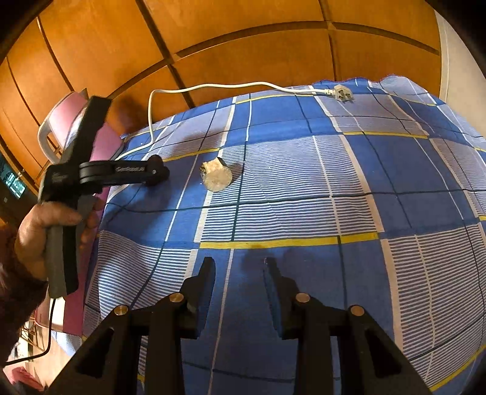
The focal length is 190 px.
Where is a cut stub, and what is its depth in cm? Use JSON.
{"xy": [216, 176], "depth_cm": 19.6}
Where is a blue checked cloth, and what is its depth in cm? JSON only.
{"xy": [365, 195], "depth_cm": 14.9}
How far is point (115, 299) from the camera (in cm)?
13.5
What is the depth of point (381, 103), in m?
0.227
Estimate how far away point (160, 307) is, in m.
0.067
